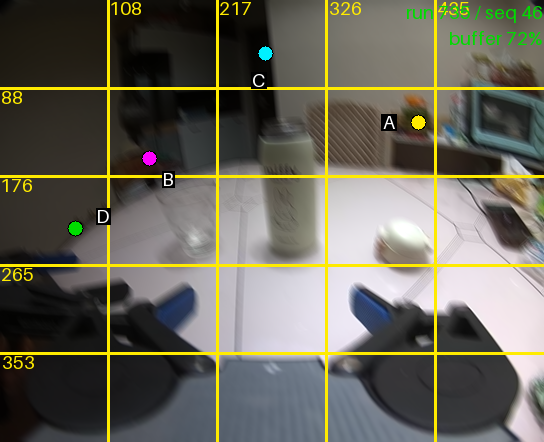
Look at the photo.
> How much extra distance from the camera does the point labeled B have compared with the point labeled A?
1.06 meters
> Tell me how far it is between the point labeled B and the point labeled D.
0.98 meters
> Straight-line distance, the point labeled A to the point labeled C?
2.58 meters
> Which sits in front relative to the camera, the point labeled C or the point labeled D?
the point labeled D
